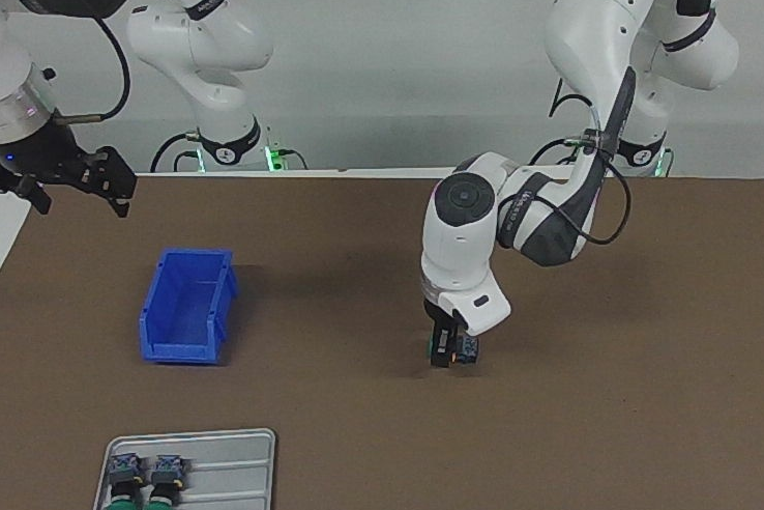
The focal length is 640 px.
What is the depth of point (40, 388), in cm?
96.6
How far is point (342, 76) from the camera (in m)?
1.765
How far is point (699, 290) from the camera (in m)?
1.092
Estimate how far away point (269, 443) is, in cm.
92.2
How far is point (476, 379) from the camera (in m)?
0.991
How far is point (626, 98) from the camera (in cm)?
75.7
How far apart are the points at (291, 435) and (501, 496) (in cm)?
31.4
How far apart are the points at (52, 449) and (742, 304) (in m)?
1.100
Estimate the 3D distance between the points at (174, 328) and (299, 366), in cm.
21.9
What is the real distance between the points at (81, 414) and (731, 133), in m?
1.928
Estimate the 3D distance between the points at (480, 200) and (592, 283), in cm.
45.9
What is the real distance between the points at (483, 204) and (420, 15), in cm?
110.8
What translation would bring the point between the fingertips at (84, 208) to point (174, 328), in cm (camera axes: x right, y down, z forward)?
-0.5, 15.2, 27.7
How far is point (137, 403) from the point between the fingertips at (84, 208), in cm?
33.3
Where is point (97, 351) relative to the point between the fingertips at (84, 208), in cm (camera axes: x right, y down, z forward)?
-11.7, 18.8, 25.5
